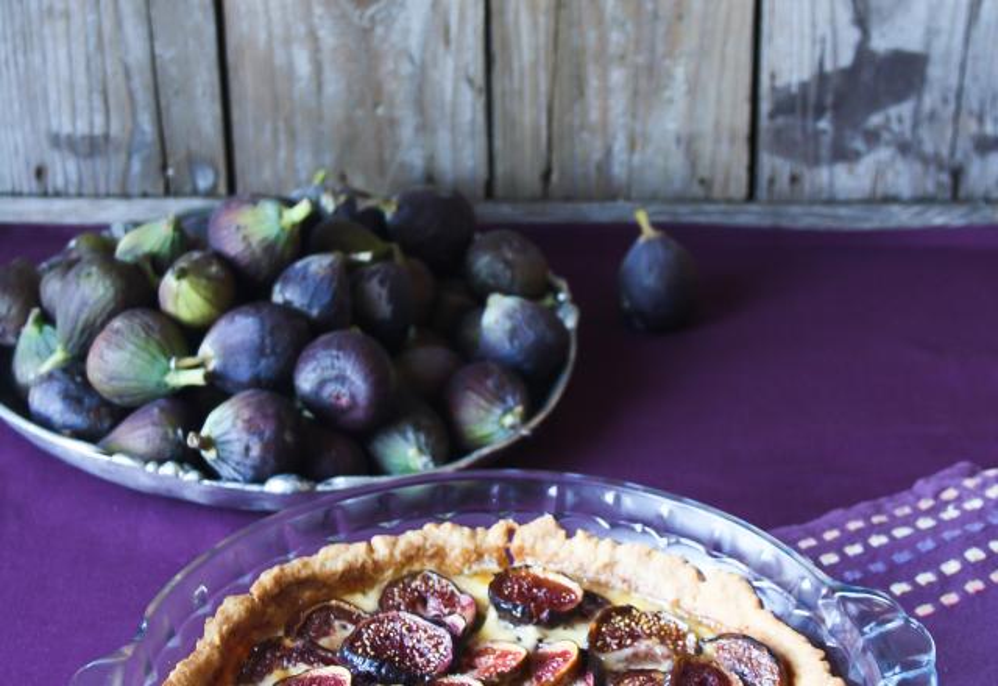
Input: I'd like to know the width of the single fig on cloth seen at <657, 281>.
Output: 4.0cm
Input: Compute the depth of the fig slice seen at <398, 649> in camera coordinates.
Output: 73.7cm
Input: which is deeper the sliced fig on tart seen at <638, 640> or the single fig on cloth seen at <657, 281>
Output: the single fig on cloth
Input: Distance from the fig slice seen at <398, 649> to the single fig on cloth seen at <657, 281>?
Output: 34.1cm
